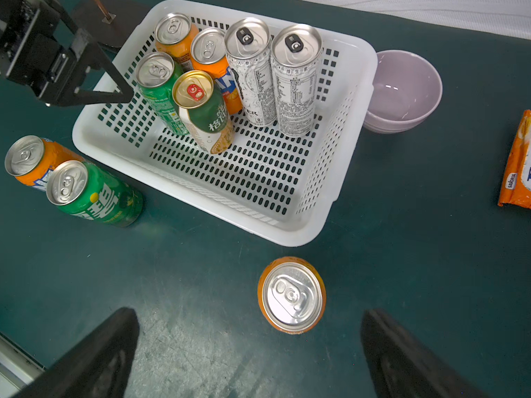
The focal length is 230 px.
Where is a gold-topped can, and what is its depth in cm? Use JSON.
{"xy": [197, 92], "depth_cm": 29.5}
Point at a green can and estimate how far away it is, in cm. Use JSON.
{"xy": [85, 191], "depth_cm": 28.3}
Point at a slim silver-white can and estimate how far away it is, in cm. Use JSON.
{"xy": [296, 43], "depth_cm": 25.5}
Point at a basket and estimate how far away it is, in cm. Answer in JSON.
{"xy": [269, 185], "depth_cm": 37.0}
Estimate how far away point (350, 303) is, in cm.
30.9
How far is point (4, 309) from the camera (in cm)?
37.1
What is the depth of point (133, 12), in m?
0.530
